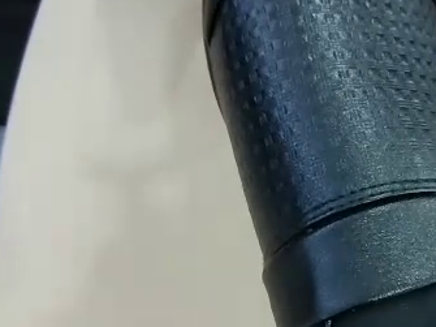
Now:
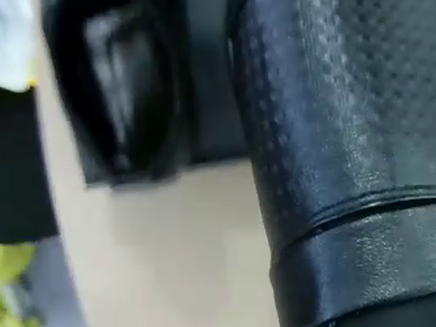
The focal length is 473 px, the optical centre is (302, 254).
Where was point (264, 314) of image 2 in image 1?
[208, 126]
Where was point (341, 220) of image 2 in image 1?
moved
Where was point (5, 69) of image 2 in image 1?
out of view
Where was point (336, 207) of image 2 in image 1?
moved
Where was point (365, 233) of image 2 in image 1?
moved
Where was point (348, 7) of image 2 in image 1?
moved
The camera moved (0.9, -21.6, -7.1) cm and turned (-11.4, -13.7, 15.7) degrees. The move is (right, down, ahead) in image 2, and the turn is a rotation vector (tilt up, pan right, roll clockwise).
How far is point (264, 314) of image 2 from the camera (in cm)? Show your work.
Match in image 1: (208, 126)
Lens distortion: too large to triangulate
Estimated depth ~ 42.5 cm
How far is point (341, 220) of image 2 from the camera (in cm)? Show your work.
Match in image 1: it moved, so can't triangulate
Estimated depth ~ 10.9 cm
